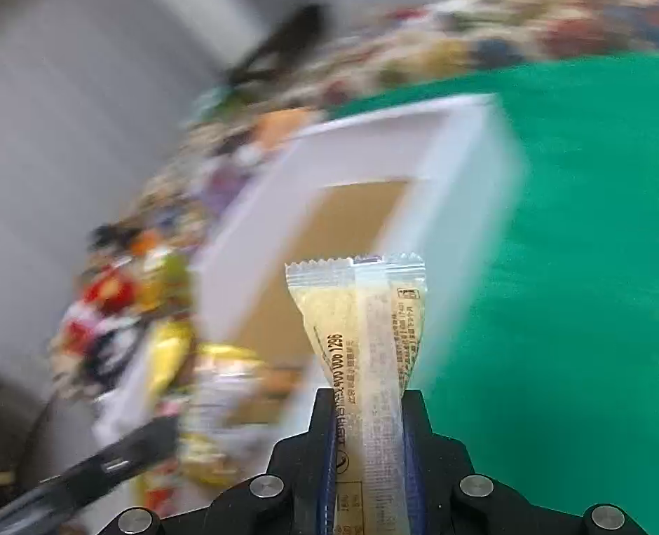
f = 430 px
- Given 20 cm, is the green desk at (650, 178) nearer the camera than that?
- no
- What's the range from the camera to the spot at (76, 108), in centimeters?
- 247.5 cm
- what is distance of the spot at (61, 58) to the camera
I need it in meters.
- 2.321 m
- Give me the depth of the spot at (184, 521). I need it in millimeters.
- 72 mm
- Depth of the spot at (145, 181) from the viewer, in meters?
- 2.879 m
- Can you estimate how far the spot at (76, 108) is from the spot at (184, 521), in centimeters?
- 317.8 cm
